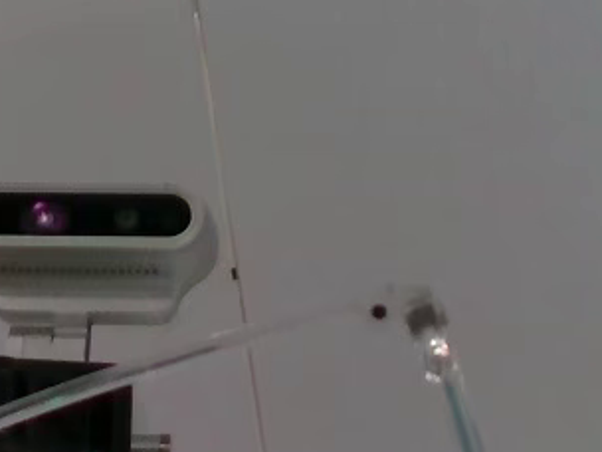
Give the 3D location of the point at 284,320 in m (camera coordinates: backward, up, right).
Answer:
(-0.776, -0.061, -0.011)

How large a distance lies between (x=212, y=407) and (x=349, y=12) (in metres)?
0.272

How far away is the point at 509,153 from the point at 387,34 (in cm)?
11.2

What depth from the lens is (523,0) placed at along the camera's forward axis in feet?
2.627

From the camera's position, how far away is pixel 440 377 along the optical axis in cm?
78.5

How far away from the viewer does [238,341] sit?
77.1 centimetres

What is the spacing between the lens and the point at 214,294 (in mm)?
773

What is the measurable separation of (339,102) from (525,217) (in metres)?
0.143

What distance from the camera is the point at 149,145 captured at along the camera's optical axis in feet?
2.535

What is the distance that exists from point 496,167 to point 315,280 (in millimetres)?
140

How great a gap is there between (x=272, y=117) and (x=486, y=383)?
220 millimetres

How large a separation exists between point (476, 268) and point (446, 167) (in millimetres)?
68

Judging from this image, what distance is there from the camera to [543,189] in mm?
799

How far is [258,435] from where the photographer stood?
0.773 metres

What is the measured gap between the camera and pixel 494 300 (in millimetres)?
793

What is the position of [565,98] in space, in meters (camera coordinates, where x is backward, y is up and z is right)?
(-0.802, 0.085, 0.173)

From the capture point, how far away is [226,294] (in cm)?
77.4

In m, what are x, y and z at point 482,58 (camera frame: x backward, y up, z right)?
(-0.797, 0.111, 0.119)
